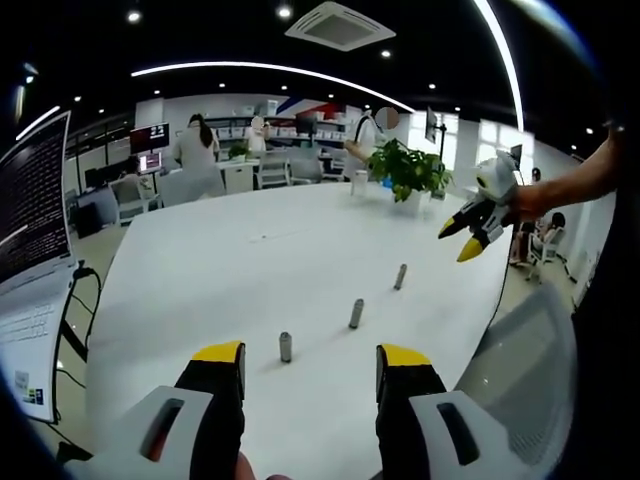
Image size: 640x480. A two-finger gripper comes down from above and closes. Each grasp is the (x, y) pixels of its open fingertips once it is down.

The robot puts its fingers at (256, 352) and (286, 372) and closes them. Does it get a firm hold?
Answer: No

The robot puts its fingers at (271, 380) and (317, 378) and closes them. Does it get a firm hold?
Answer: No

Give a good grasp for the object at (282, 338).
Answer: [[265, 350], [306, 348]]

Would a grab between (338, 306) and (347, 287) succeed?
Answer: No

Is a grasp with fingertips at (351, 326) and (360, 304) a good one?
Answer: Yes

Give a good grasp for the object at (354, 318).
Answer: [[345, 319], [369, 312]]

